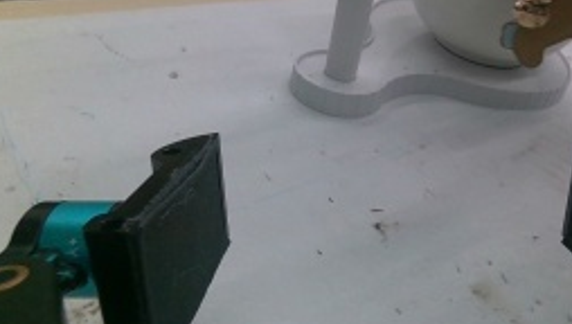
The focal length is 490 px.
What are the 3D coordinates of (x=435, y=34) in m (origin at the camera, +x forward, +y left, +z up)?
(0.345, -0.110, 0.093)

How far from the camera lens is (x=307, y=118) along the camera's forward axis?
0.928ft

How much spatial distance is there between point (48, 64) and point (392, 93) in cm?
20.1

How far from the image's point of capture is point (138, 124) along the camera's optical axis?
257 mm

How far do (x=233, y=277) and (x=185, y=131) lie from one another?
9.6 cm

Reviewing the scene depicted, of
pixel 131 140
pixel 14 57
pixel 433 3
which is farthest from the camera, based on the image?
pixel 433 3

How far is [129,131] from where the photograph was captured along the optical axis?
0.252 meters

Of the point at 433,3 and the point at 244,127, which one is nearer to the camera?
the point at 244,127

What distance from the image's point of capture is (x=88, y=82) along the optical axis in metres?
0.282

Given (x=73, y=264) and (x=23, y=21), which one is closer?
(x=73, y=264)

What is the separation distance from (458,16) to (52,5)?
10.68 inches

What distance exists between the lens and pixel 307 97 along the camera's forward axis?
0.955 feet

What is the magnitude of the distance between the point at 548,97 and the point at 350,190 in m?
0.194

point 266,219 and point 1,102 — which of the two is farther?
point 1,102

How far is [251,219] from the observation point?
0.214 m

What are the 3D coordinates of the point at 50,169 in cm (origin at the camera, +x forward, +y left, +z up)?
(22.4, 9.9, -0.3)

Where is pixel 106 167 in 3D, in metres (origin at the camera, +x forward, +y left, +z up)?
(0.230, 0.078, -0.002)

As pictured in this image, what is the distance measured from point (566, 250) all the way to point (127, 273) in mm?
221

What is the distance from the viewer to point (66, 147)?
23.7 centimetres

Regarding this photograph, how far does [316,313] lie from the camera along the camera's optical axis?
0.180 metres

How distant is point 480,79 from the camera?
1.062 feet

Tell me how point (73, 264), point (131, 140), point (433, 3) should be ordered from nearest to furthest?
point (73, 264) < point (131, 140) < point (433, 3)

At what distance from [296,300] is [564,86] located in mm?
284
